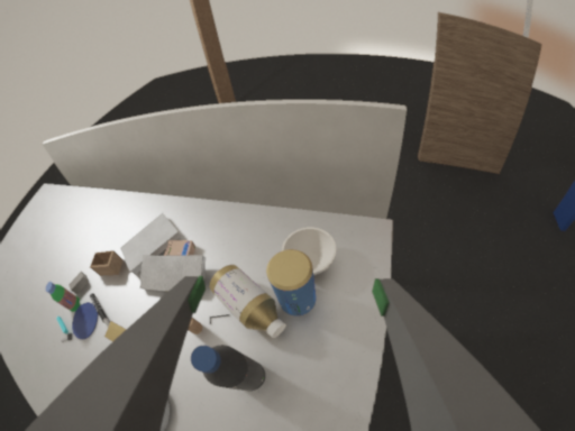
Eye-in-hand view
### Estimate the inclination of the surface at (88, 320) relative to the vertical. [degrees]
90 degrees.

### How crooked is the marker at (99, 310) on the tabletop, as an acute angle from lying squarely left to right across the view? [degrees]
36 degrees.

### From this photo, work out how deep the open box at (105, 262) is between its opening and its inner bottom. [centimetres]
4 cm.

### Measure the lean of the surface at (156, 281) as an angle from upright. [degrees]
72 degrees.

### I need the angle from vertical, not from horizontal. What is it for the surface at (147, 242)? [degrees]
90 degrees.

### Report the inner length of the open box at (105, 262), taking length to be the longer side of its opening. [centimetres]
7 cm.

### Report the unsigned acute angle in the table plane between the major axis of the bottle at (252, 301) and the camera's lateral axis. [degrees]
44 degrees.

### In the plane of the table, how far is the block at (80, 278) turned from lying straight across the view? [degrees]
52 degrees.

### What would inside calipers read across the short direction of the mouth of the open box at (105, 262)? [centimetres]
4 cm.

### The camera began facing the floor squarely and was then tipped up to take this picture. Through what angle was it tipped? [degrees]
42 degrees.

